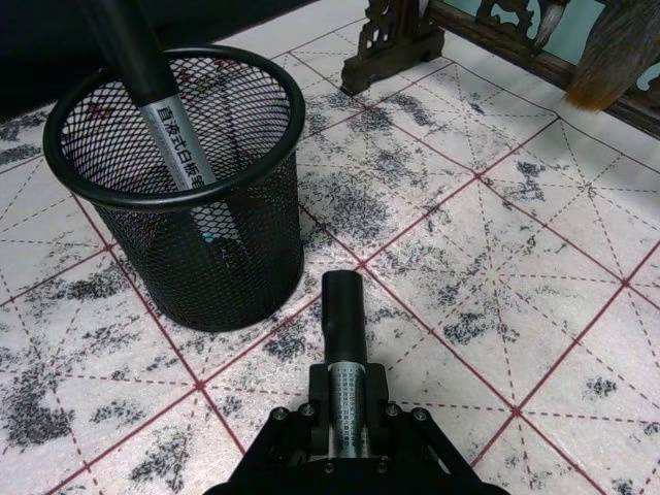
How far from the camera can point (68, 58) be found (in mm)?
333

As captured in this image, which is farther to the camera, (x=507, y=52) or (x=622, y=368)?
(x=507, y=52)

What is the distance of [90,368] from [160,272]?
0.224 feet

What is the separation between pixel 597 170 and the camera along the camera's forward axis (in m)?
0.267

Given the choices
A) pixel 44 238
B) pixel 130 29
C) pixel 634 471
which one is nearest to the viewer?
pixel 130 29

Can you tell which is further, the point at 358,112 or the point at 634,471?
the point at 358,112

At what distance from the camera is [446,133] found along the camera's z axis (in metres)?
0.286

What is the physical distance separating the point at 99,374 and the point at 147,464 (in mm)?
48

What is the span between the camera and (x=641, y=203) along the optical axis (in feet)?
0.822

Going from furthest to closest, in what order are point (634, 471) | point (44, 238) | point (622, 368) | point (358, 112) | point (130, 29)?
point (358, 112)
point (44, 238)
point (622, 368)
point (634, 471)
point (130, 29)

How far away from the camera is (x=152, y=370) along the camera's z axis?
0.186m

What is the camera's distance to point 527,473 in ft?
0.539

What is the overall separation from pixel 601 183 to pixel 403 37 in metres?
0.173

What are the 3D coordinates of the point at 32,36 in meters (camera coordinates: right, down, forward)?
(-0.257, -0.184, 0.351)

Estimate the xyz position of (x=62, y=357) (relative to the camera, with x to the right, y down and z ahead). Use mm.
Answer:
(-124, 51, 188)

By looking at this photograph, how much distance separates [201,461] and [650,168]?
31.9 cm

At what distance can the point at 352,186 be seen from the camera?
0.254 metres

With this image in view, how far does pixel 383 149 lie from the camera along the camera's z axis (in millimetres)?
275

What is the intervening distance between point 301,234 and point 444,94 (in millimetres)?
174

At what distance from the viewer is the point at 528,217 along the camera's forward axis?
9.53 inches

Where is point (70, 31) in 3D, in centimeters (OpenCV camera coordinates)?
(-22.8, -19.2, 35.7)

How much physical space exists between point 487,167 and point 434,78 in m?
0.104

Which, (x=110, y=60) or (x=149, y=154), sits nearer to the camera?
(x=110, y=60)
